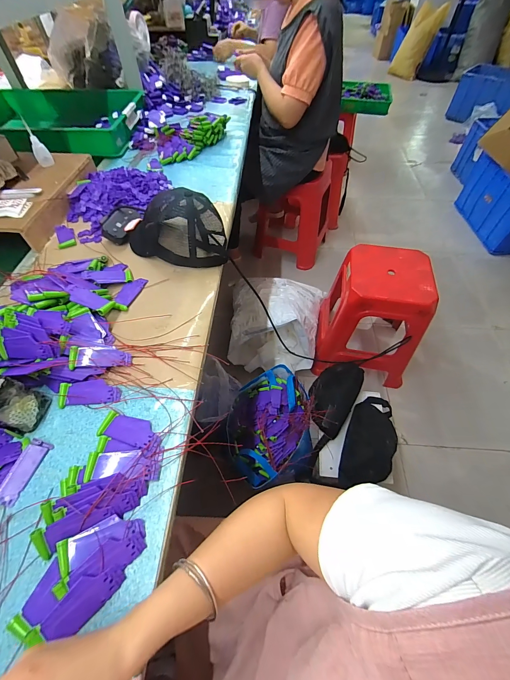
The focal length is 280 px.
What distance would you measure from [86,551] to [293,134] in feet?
4.524

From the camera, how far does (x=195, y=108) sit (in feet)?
3.785

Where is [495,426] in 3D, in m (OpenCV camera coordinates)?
(1.058, 0.383, 1.245)

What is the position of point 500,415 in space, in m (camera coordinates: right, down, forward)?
(1.083, 0.334, 1.246)

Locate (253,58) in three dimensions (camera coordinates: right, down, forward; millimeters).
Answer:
(-7, -1067, 1072)

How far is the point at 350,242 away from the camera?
6.140 feet

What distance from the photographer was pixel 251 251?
69.45 inches

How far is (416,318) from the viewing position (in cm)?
97.8

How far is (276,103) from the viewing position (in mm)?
1077

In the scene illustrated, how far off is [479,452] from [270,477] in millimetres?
860

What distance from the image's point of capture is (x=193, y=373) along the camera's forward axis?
46.7cm

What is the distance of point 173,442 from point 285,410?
49.4 centimetres

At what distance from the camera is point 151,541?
1.107ft

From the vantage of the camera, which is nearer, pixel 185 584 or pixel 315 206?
pixel 185 584

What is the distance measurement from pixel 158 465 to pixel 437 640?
33.1 centimetres

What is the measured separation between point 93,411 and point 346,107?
101.43 inches

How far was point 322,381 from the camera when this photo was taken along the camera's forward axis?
3.248 feet

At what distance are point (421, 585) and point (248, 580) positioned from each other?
210 mm

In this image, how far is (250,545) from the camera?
310mm

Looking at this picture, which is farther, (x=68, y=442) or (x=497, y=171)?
(x=497, y=171)

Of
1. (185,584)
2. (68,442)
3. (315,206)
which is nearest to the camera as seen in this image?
(185,584)

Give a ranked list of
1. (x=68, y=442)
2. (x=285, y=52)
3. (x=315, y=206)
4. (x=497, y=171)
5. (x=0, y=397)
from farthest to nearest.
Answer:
1. (x=497, y=171)
2. (x=315, y=206)
3. (x=285, y=52)
4. (x=68, y=442)
5. (x=0, y=397)
